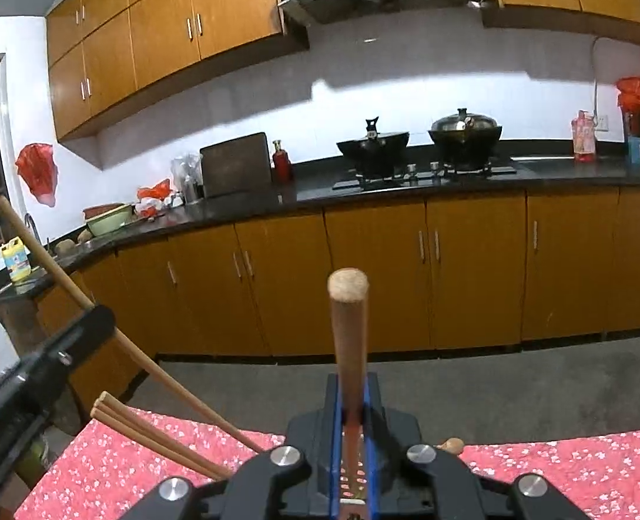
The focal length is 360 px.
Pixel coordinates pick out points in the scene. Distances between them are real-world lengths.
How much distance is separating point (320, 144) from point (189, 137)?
0.80 metres

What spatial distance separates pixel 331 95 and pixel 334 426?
1.84 meters

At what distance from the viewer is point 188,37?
1.39 metres

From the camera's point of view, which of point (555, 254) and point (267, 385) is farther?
point (267, 385)

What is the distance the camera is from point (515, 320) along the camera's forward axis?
4.300 feet

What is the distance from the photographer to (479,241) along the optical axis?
123.1 cm

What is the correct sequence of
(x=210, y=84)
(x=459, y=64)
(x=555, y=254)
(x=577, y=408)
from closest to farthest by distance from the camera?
(x=577, y=408), (x=555, y=254), (x=459, y=64), (x=210, y=84)

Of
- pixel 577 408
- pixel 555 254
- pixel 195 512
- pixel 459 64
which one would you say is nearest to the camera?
pixel 195 512

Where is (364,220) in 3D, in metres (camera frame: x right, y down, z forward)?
(0.160, -0.147, 1.315)

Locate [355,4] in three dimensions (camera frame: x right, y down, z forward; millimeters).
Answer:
(126, -1158, 1324)

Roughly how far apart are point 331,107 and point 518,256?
1145mm

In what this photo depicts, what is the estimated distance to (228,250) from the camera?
149.5 centimetres

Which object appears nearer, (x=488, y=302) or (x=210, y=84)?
(x=488, y=302)

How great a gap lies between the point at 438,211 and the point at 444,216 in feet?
0.10

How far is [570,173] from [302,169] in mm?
1283

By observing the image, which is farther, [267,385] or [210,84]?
[210,84]

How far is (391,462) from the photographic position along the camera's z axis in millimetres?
71

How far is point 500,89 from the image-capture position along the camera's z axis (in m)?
1.47

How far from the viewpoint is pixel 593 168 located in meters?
1.15

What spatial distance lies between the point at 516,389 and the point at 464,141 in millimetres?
1000

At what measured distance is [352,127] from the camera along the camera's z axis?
1735mm

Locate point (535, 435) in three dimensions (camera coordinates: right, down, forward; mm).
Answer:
(718, 575, 946)

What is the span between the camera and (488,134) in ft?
4.18
